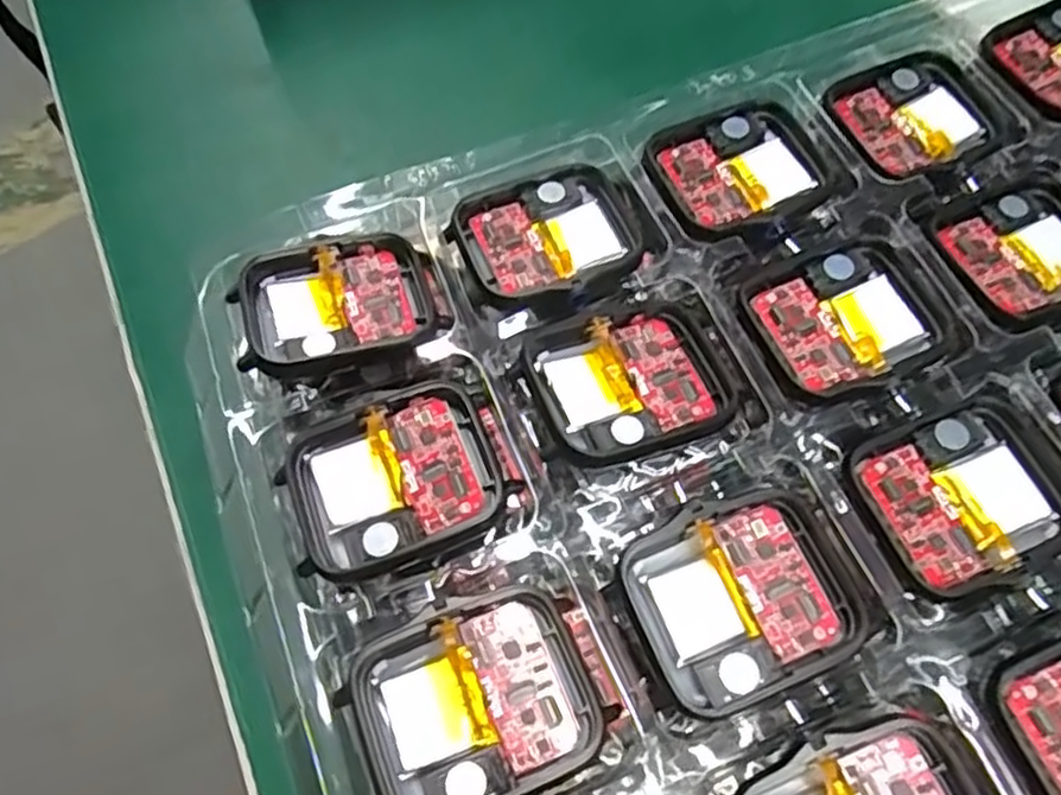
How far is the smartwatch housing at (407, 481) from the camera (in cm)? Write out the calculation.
Opposite edges: (300, 564), (512, 479)
Physical size ≈ 4.9 cm
Apparent size = √((512 − 300)² + (564 − 479)²) = 228 px
Focal length ≈ 810 px
Distance = focal length × physical size ÷ apparent size = 810 × 4.9 ÷ 228 = 17.4 cm
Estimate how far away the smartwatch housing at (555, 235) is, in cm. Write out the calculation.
Opposite edges: (464, 264), (636, 216)
Physical size ≈ 4.5 cm
Apparent size = √((636 − 464)² + (264 − 216)²) = 179 px
Distance = focal length × physical size ÷ apparent size = 810 × 4.5 ÷ 179 = 20.4 cm
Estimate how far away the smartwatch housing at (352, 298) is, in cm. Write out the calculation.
Opposite edges: (236, 364), (450, 309)
Physical size ≈ 5.2 cm
Apparent size = √((450 − 236)² + (364 − 309)²) = 221 px
Distance = focal length × physical size ÷ apparent size = 810 × 5.2 ÷ 221 = 19.1 cm
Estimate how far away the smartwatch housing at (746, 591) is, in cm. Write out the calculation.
Opposite edges: (650, 648), (848, 556)
Physical size ≈ 4.4 cm
Apparent size = √((848 − 650)² + (648 − 556)²) = 218 px
Distance = focal length × physical size ÷ apparent size = 810 × 4.4 ÷ 218 = 16.3 cm
